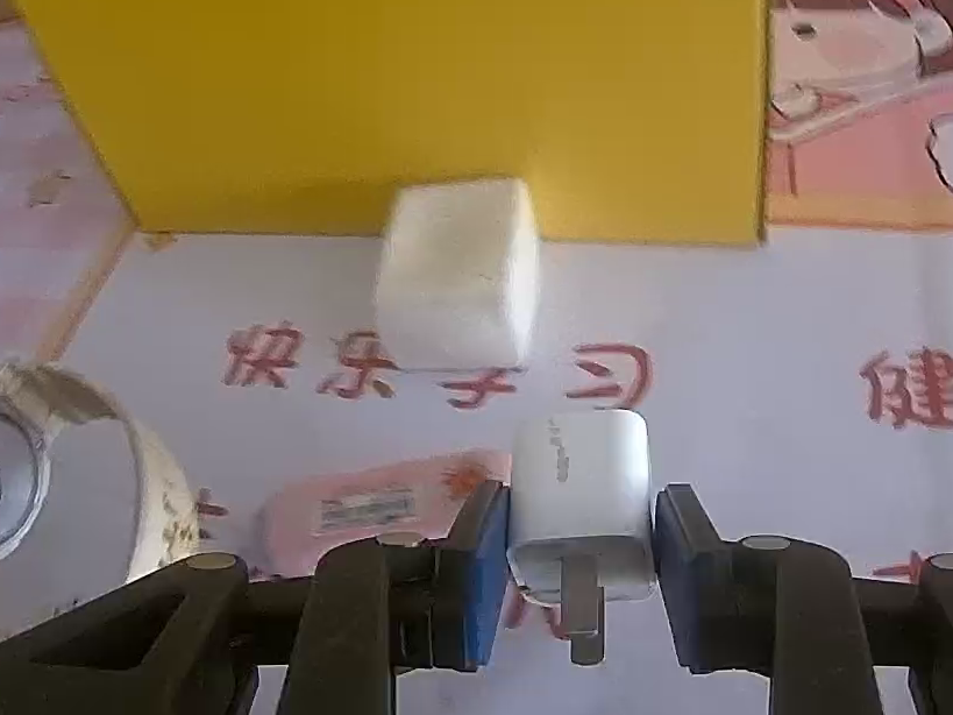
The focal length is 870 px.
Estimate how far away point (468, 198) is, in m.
0.26
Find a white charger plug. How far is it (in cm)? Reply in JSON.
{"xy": [583, 466], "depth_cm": 14.0}
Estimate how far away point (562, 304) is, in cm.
26.4
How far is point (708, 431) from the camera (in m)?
0.23
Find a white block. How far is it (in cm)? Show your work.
Pixel: (461, 261)
Opposite edges: (457, 182), (457, 368)
Size in the image = 368 - 182 = 186 px
Physical size ~ 5.6 cm
Depth = focal length * physical size / size in the image = 870 * 5.6 / 186 = 26.2 cm
